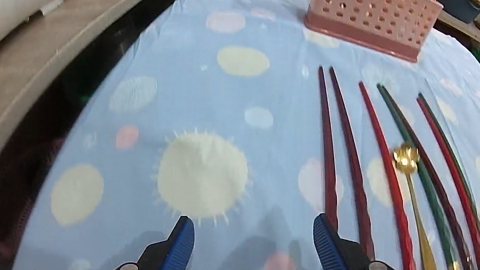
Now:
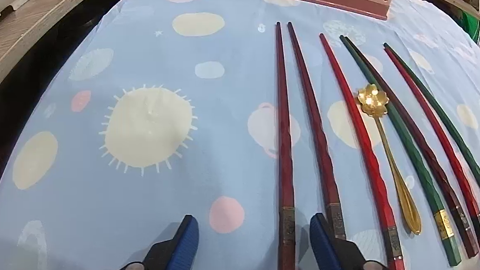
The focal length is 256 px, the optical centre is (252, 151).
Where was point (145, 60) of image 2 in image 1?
[192, 98]
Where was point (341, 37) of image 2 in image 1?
[378, 85]
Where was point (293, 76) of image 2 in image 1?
[337, 130]
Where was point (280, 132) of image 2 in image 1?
[326, 190]
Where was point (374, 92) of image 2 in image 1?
[408, 151]
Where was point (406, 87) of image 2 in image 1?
[434, 142]
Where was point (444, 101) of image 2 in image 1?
[466, 154]
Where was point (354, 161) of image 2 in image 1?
[387, 219]
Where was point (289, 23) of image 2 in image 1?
[331, 69]
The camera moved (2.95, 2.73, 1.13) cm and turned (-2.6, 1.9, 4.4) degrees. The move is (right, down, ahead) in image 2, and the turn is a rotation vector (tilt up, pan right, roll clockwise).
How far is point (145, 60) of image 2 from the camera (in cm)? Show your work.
Same point in image 1: (192, 98)
Lens distortion: too large to triangulate
Estimated depth: about 19.4 cm
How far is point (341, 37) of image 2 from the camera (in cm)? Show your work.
Same point in image 1: (378, 85)
Lens distortion: too large to triangulate
Estimated depth: about 24.1 cm
